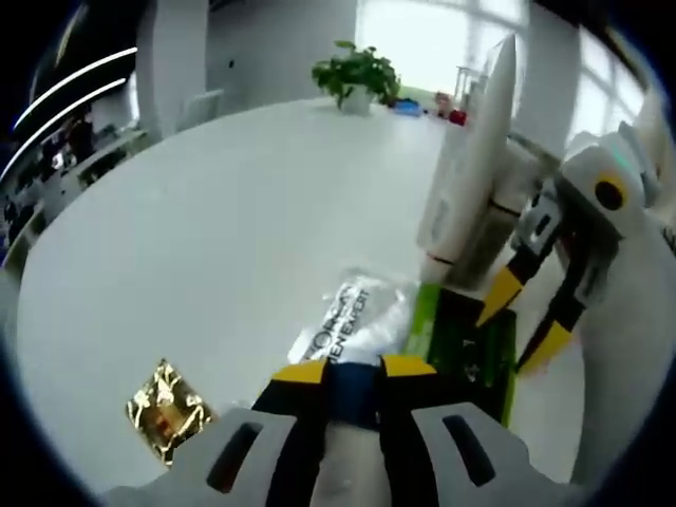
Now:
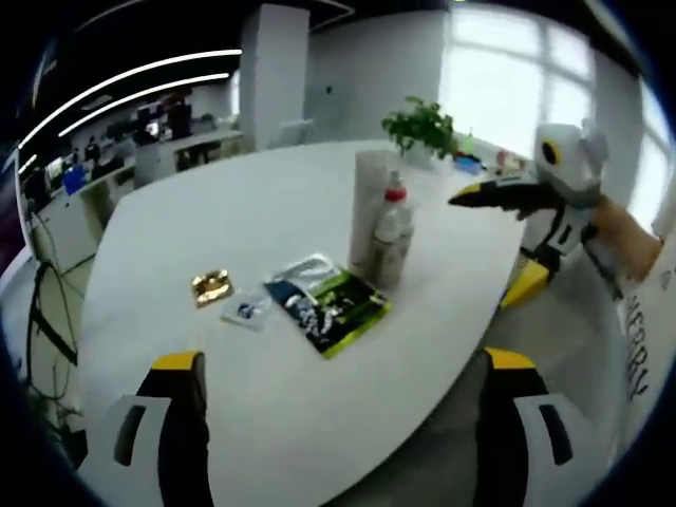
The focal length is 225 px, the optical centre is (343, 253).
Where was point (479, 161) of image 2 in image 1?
[417, 104]
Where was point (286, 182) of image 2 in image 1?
[213, 157]
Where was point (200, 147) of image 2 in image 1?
[105, 161]
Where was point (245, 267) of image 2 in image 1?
[208, 344]
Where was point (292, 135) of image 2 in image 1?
[202, 109]
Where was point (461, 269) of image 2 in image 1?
hidden
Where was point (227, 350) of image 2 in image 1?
out of view
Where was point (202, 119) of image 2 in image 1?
[103, 133]
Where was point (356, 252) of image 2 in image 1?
[454, 243]
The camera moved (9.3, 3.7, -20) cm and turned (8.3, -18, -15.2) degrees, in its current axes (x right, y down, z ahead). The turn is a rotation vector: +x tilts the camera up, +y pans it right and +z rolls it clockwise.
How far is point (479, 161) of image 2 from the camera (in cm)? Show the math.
Same point in image 1: (417, 104)
Lens distortion: too large to triangulate
Depth by eye ≈ 113.6 cm
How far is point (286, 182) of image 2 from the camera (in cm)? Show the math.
Same point in image 1: (213, 157)
Lens distortion: too large to triangulate
Depth by eye ≈ 66.6 cm
